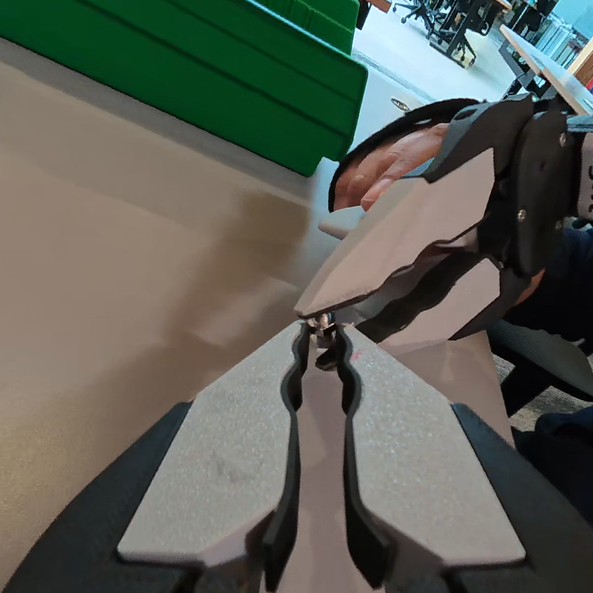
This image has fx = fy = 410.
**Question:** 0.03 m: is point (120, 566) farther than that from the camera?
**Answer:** Yes

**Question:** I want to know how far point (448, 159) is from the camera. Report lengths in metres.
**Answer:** ~0.153 m

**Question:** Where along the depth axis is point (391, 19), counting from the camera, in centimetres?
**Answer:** ~526.5 cm

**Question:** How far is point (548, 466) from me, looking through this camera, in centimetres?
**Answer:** ~33.1 cm

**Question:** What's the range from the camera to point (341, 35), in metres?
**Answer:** ~0.507 m

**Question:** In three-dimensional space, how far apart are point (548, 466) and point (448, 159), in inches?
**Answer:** ~12.6 in

